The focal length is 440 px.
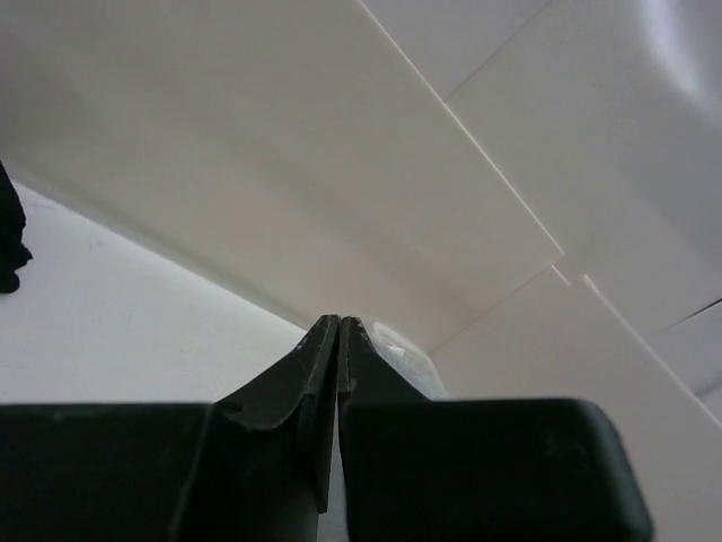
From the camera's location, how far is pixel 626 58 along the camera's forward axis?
78.2cm

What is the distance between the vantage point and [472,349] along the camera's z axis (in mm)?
1152

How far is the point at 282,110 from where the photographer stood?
710 mm

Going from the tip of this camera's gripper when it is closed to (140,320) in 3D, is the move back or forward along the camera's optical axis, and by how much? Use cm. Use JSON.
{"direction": "forward", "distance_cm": 51.3}

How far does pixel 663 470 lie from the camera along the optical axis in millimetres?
761

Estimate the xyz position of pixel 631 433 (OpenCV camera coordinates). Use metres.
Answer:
(0.524, 0.293, 0.818)

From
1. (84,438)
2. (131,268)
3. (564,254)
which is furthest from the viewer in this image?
(564,254)

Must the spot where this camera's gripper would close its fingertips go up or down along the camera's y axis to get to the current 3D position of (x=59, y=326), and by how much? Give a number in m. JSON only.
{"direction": "down", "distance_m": 0.047}

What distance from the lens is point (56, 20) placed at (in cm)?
57.5

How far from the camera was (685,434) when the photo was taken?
2.504 feet

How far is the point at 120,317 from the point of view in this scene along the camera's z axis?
2.092 ft

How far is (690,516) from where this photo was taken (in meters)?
0.712

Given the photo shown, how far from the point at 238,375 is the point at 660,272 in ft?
3.337

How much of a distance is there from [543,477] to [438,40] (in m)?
0.811

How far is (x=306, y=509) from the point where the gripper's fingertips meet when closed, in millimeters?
83

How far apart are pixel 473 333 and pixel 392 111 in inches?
25.77

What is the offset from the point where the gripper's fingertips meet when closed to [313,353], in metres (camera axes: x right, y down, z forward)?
(-0.005, 0.002, -0.044)

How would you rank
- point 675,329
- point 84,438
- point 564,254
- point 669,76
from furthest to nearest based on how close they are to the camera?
point 675,329 → point 564,254 → point 669,76 → point 84,438

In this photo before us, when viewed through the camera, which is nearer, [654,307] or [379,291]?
[379,291]

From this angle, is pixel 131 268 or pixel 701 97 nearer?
pixel 131 268

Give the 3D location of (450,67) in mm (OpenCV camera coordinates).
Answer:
(168, -360, 750)

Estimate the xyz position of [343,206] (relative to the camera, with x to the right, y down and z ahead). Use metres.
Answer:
(-0.017, -0.138, 0.854)

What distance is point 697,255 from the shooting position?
41.39 inches

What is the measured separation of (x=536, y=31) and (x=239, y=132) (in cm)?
52.8

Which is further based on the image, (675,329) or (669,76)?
(675,329)

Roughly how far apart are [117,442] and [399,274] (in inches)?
38.83

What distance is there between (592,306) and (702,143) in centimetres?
39.4
